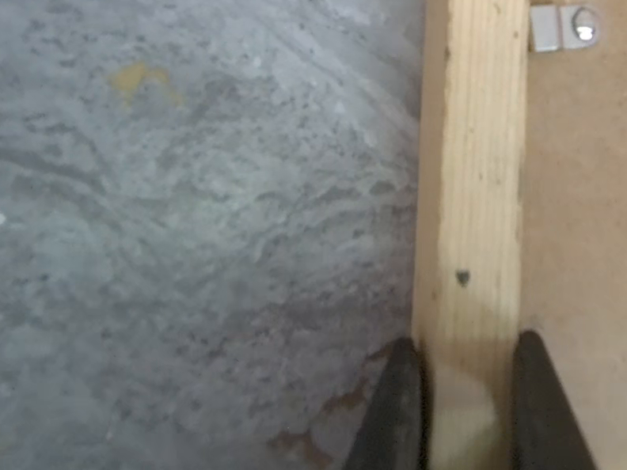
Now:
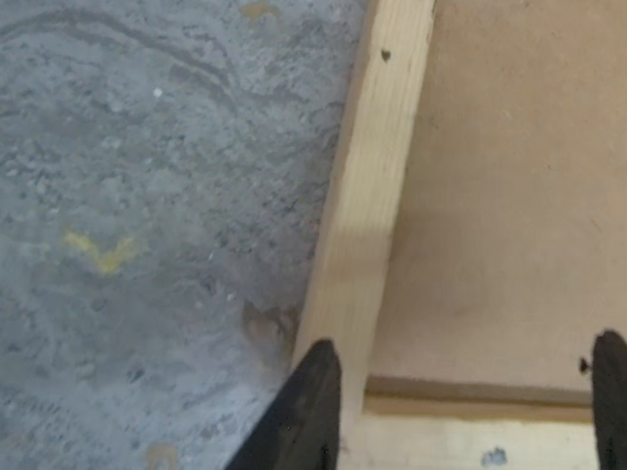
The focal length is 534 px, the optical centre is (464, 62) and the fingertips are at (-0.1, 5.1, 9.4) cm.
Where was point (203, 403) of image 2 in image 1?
out of view
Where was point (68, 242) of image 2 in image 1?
out of view
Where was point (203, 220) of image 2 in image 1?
[92, 387]
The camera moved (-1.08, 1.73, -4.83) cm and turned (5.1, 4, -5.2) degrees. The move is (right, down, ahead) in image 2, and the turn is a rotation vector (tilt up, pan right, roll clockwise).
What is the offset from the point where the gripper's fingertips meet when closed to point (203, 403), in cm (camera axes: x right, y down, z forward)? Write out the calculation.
Same point in image 1: out of view, so can't triangulate
Depth by eye ≈ 12.7 cm
Right of the camera ≈ -6.2 cm
Down from the camera ≈ 7.6 cm
Offset = (right, down, depth) - fingertips = (-6.2, 7.6, 12.7) - (-0.1, 5.1, 9.4) = (-6.1, 2.5, 3.3) cm
Would the fingertips close on that exact spot? no
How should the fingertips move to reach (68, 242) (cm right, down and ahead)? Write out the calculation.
Same point in image 1: out of view, so can't triangulate
Depth by eye ≈ 12.0 cm
Right of the camera ≈ -8.9 cm
Down from the camera ≈ 3.8 cm
Offset = (right, down, depth) - fingertips = (-8.9, 3.8, 12.0) - (-0.1, 5.1, 9.4) = (-8.8, -1.3, 2.6) cm
Would the fingertips close on that exact spot? no
